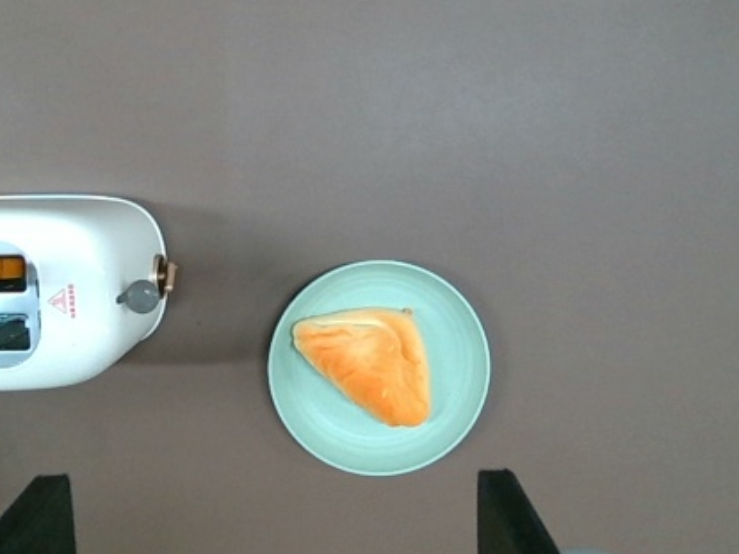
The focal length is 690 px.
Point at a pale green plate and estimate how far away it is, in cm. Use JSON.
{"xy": [326, 424], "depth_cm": 64.0}
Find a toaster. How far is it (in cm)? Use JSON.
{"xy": [81, 287], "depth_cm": 47.3}
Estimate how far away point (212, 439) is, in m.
0.651
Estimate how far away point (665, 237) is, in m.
0.631
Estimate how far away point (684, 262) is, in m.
0.633
